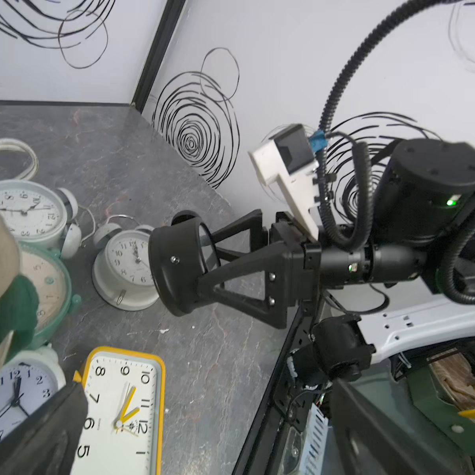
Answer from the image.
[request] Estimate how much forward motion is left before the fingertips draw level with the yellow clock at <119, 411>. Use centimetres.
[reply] 12.2 centimetres
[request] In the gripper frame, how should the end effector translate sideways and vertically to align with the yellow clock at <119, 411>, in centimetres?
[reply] 10.0 centimetres left; 20.6 centimetres down
